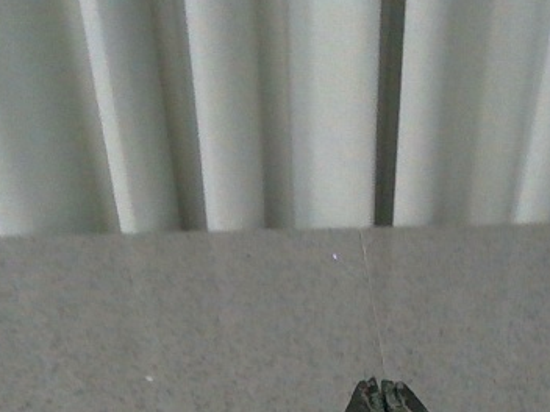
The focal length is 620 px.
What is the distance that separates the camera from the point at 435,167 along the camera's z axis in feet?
1.90

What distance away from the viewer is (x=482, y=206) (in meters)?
0.61

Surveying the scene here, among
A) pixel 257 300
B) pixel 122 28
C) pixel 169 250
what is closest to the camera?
pixel 257 300

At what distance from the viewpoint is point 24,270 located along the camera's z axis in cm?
54.5

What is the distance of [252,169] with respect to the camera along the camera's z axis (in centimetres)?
59.5

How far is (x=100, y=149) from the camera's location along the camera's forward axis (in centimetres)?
61.2

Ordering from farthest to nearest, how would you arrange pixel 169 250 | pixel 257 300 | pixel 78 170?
pixel 78 170 > pixel 169 250 > pixel 257 300

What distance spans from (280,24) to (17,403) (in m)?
0.36

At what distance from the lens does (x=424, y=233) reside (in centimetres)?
58.8

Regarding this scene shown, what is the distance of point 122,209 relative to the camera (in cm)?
60.3

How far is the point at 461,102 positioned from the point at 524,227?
14.0 centimetres

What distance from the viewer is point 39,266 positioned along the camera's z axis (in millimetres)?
553

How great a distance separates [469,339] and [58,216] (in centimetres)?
40.8

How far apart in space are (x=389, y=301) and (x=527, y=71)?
0.24m

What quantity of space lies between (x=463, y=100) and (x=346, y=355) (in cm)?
27.0

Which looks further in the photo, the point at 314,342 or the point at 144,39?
the point at 144,39

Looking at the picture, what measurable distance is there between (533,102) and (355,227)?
19.7 cm

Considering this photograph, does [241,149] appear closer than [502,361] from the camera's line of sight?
No

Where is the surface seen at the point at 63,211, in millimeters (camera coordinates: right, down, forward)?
(-208, 6, 624)

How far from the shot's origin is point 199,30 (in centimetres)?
53.0

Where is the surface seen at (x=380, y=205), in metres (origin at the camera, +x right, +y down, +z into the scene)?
(0.105, 0.000, 0.619)

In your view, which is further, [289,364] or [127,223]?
[127,223]

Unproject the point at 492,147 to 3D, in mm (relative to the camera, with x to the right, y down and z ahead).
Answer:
(208, -56, 588)
